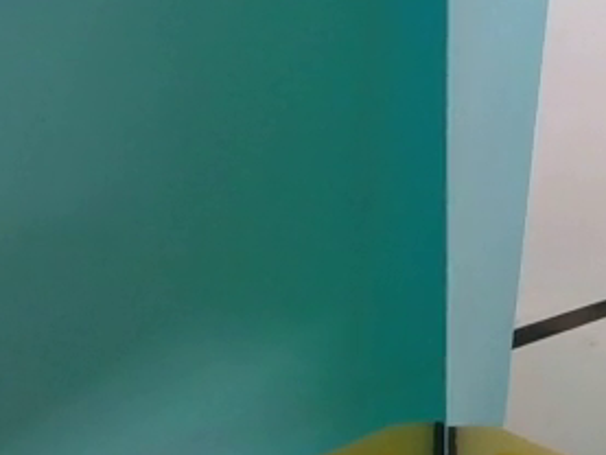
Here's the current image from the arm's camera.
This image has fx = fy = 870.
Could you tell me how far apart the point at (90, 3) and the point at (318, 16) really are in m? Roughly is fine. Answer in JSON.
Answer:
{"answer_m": 0.03}
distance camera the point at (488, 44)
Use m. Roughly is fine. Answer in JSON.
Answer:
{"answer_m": 0.14}
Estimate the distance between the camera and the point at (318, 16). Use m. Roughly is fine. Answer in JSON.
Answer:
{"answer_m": 0.12}
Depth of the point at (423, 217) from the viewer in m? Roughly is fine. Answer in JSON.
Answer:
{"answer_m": 0.14}
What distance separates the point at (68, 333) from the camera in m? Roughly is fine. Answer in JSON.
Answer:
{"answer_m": 0.11}
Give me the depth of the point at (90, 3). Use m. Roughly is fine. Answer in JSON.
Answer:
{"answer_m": 0.10}
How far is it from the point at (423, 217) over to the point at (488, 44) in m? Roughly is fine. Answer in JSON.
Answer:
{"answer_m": 0.03}
